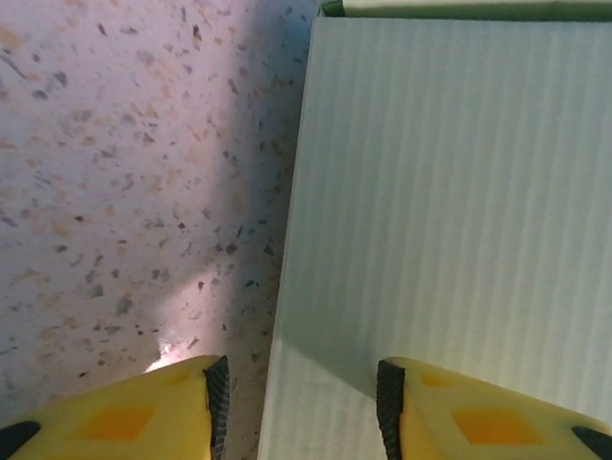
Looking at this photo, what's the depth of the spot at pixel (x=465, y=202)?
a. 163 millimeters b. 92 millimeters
b
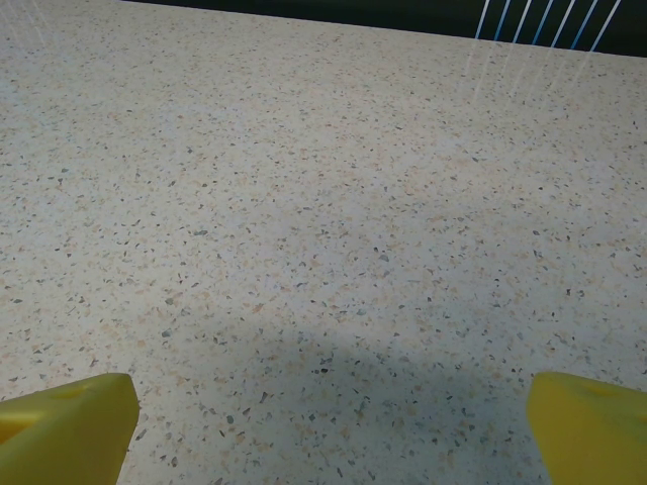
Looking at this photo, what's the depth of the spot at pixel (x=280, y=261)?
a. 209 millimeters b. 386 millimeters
a
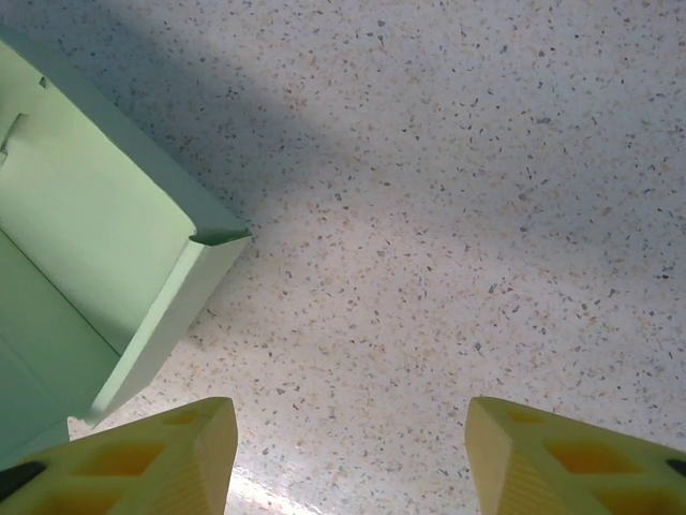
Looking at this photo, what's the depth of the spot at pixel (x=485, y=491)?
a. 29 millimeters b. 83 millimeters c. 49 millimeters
b
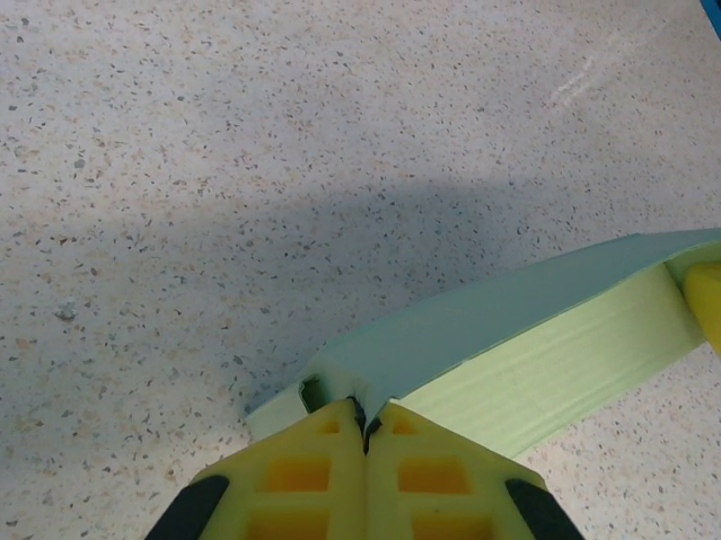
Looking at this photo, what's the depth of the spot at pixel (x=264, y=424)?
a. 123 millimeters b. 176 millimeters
b
